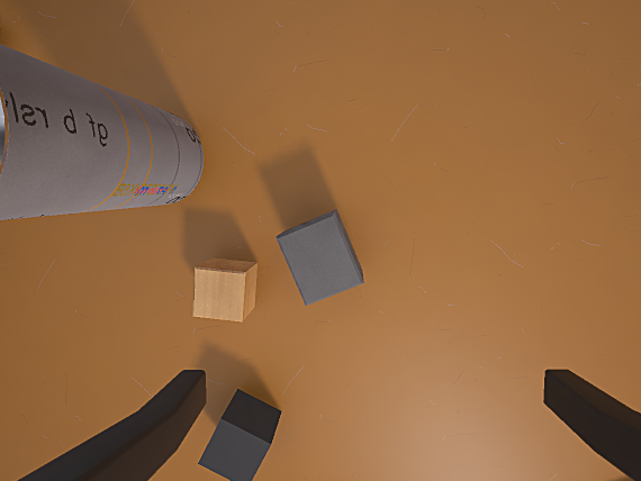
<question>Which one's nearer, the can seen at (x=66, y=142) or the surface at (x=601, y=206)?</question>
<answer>can seen at (x=66, y=142)</answer>
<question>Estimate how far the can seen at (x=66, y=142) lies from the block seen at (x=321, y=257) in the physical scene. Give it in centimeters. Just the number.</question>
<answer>11.5</answer>
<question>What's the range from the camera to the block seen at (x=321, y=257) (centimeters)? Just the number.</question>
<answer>19.2</answer>
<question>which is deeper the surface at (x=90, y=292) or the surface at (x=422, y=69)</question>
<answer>surface at (x=90, y=292)</answer>
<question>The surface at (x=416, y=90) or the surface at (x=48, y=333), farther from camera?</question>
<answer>surface at (x=48, y=333)</answer>
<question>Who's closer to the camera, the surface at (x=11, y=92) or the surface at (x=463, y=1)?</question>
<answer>surface at (x=11, y=92)</answer>
